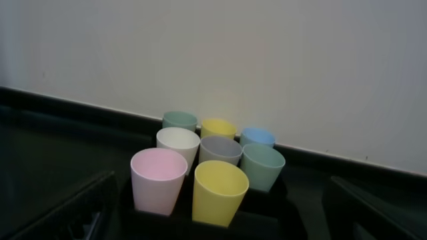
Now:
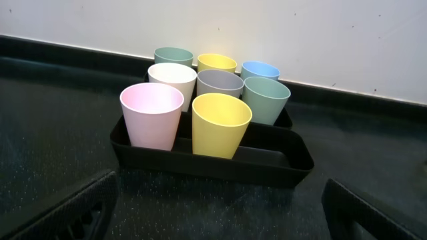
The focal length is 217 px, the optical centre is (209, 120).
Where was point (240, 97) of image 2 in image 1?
[238, 164]
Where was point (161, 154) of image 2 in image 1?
[162, 221]
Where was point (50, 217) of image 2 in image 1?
on the gripper
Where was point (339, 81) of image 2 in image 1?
[332, 148]
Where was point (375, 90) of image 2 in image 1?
[366, 157]
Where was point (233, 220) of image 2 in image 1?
out of view
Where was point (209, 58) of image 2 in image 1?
[212, 124]
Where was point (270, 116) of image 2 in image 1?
[266, 182]
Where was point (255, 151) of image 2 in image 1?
[251, 218]
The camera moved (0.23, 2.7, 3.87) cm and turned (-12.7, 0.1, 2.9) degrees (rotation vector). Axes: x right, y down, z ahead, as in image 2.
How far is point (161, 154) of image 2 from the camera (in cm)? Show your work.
In image 1: (162, 221)
Lens distortion: small
Without the rotation = (162, 221) rotated by (12.7, -0.1, -2.9) degrees = (169, 169)
Shift in y = 169 - 154 = 15 px
Pixels from centre = 169 - 120 = 49 px
Depth = (focal length * move down - pixels from centre * move ahead) / shift = (217 * 2.7 - 49 * 3.87) / 15 = (585.9 - 189.63) / 15 = 396.27 / 15 = 26.4 cm
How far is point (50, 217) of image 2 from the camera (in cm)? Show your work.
In image 1: it moves with the camera, so can't triangulate
Depth by eye: about 6.0 cm
